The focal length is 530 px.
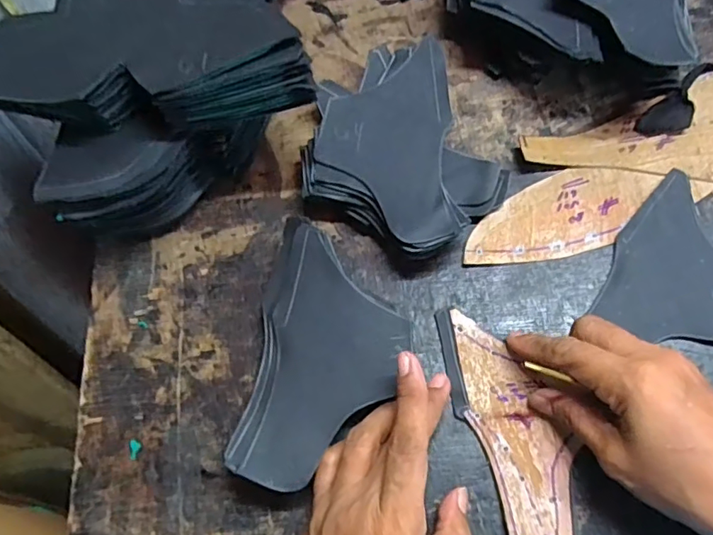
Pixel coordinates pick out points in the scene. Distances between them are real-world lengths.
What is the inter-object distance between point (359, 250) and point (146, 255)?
145 mm

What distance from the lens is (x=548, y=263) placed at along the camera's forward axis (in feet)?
1.105

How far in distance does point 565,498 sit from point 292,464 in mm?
149

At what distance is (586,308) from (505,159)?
120mm

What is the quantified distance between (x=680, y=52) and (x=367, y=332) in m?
0.254

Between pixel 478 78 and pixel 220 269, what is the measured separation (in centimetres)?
23.6

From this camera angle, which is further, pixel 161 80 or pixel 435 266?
pixel 435 266

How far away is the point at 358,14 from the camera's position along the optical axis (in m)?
0.438

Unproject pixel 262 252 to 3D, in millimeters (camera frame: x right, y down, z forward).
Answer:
(-62, -9, 365)

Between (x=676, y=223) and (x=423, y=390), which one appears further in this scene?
(x=676, y=223)

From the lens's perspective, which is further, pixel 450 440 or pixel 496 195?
pixel 496 195

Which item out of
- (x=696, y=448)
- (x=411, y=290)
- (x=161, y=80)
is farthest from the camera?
(x=411, y=290)

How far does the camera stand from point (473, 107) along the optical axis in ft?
1.284

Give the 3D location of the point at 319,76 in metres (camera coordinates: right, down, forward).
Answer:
(-0.027, -0.148, 0.422)

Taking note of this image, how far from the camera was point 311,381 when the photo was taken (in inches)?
12.02

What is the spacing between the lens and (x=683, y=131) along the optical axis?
353 millimetres

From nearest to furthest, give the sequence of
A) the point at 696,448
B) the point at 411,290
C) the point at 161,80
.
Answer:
1. the point at 696,448
2. the point at 161,80
3. the point at 411,290

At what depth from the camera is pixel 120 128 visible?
33.3cm

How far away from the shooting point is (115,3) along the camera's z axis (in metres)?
0.325

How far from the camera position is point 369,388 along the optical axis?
29.9cm

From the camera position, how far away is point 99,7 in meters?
0.325

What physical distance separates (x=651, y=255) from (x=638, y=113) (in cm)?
11.4

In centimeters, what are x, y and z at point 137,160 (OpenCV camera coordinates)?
(-12.5, -6.1, 32.4)
